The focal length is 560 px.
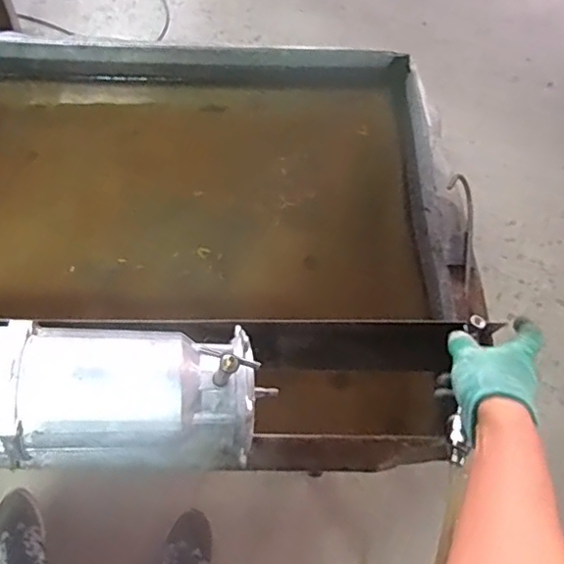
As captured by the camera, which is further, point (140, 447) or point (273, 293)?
point (273, 293)

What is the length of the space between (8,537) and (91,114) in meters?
0.994

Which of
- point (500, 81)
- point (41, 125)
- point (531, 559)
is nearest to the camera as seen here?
point (531, 559)

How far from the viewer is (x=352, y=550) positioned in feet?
4.506

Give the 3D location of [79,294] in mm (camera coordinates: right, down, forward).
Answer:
(-319, 18, 840)

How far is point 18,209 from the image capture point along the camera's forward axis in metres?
0.829

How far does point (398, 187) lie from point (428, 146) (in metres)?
0.069

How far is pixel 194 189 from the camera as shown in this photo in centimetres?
91.9

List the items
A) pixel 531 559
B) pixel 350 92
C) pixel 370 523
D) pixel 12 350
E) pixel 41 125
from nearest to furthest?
pixel 531 559, pixel 12 350, pixel 41 125, pixel 350 92, pixel 370 523

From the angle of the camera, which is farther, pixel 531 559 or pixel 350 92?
pixel 350 92

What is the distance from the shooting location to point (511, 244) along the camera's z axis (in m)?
1.747

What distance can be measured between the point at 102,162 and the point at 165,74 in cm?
17.5

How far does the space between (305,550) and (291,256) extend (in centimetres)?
81.8

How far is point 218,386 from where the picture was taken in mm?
555

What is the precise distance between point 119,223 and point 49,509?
82.3 cm

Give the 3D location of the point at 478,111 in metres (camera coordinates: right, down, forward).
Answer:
(0.585, -0.538, 1.836)

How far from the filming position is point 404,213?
2.782ft

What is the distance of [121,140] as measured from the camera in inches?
34.68

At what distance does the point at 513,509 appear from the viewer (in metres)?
0.469

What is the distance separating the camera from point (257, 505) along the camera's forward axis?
4.648 ft

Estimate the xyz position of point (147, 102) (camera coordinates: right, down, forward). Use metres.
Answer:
(-0.228, -0.300, 0.892)

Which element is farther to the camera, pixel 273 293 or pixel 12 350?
pixel 273 293

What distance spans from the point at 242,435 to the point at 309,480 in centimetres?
92.8
